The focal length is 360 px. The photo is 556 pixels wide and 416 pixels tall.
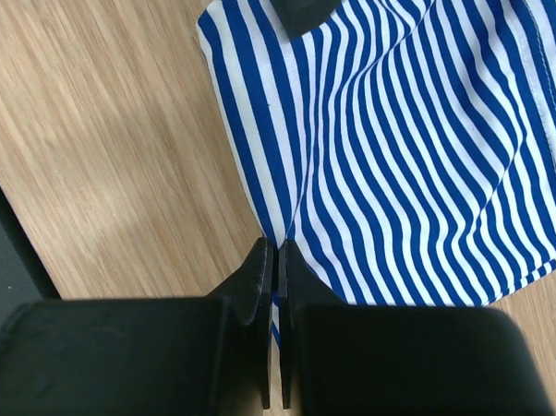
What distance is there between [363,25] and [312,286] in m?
0.123

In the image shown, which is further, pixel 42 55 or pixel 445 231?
pixel 445 231

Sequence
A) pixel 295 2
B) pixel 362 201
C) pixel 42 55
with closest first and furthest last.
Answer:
pixel 295 2 → pixel 42 55 → pixel 362 201

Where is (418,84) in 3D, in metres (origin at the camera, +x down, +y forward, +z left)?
(-0.062, 0.179, -0.070)

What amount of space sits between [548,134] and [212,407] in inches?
9.33

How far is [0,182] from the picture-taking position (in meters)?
0.137

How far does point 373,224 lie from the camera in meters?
0.178

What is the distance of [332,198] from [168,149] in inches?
3.01

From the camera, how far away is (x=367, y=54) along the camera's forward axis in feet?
0.535

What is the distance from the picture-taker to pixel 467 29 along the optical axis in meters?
0.181

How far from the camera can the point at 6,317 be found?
0.455 ft

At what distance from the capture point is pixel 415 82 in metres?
0.178

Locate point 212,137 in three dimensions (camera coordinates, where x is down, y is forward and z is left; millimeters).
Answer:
(-31, 161, 29)

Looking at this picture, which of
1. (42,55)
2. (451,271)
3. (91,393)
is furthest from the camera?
(451,271)

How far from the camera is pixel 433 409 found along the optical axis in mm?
29

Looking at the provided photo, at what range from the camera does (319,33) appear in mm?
139

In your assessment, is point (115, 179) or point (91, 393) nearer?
point (91, 393)

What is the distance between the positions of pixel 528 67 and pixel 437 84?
0.055m

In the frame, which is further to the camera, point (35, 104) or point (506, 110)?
point (506, 110)

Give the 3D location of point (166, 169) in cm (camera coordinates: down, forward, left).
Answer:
(-1.7, 15.5, 4.8)

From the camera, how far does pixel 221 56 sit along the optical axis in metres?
0.122

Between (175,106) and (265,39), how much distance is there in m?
0.054

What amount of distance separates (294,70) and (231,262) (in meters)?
0.088
